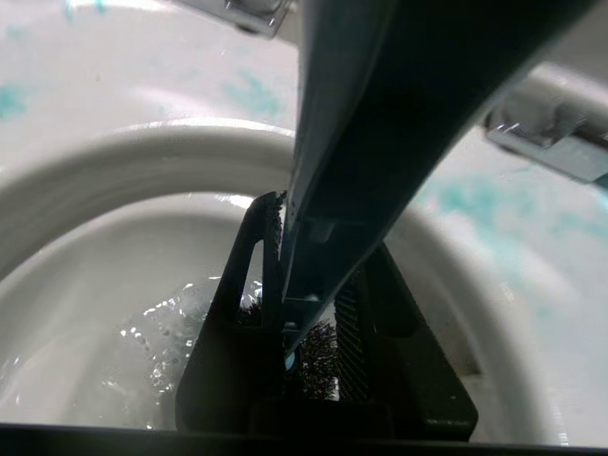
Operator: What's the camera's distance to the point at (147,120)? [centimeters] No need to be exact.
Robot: Maybe 18 cm.
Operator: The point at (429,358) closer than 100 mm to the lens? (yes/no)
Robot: yes
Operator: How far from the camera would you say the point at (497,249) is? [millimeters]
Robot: Roughly 193 mm from the viewpoint.
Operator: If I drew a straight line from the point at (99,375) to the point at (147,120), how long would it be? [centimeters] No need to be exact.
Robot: My estimate is 16 cm.
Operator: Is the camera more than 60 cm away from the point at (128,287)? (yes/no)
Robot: no
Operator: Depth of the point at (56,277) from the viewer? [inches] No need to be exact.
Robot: The camera is 9 in from the point at (56,277).
